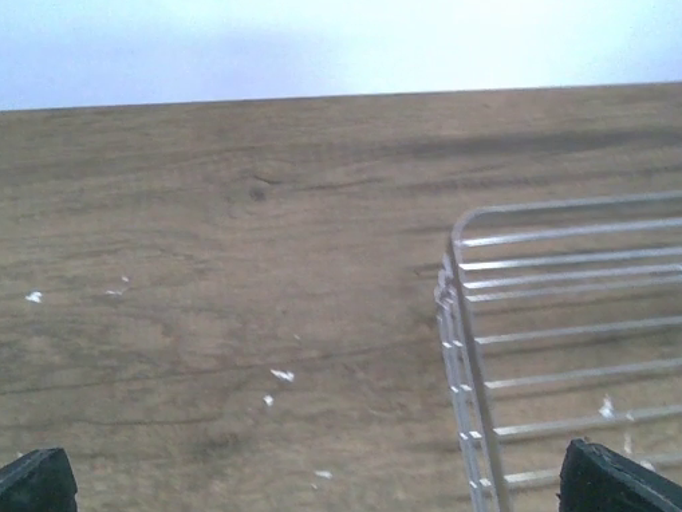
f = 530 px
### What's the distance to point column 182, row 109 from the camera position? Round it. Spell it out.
forty-four centimetres

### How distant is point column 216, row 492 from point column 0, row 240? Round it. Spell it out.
twenty-four centimetres

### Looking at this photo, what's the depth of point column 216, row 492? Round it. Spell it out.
thirty-two centimetres

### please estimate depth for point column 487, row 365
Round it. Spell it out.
thirty-eight centimetres

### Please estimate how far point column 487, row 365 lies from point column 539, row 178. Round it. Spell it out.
seventeen centimetres

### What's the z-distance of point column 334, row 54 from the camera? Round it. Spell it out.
forty-two centimetres

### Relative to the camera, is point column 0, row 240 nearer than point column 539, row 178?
yes

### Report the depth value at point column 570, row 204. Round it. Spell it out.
forty-five centimetres

